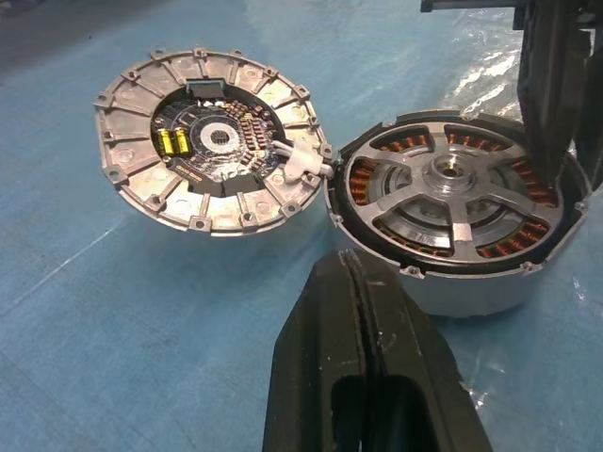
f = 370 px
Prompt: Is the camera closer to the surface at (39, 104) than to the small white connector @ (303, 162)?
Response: nope

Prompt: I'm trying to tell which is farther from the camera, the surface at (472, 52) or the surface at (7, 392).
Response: The surface at (472, 52), by depth.

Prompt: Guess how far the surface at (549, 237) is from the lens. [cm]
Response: It's 12.3 centimeters away.

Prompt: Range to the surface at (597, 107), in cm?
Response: 11.7 centimeters or so.

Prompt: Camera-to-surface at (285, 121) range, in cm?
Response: Its depth is about 15.8 centimeters.

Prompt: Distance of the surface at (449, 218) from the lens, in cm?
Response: About 13.1 centimeters from the camera.

